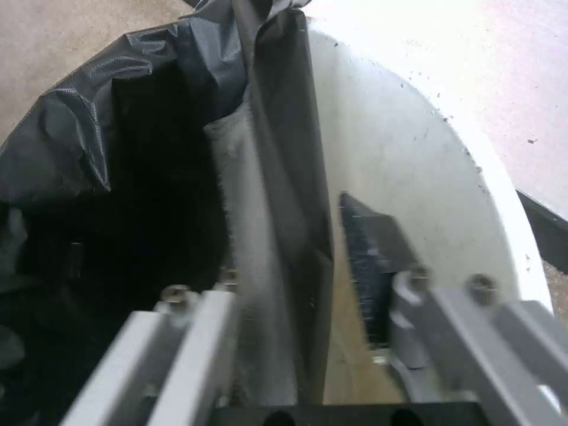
The spot at pixel (546, 243) lies at roughly 35.4 centimetres from the camera.
From the lens, the spot at pixel (438, 71) is about 39.5 centimetres away.
From the lens, the spot at pixel (497, 142) is about 36.1 centimetres away.
A straight line from the spot at pixel (438, 71) to the spot at pixel (546, 243) would be 21.2 centimetres long.
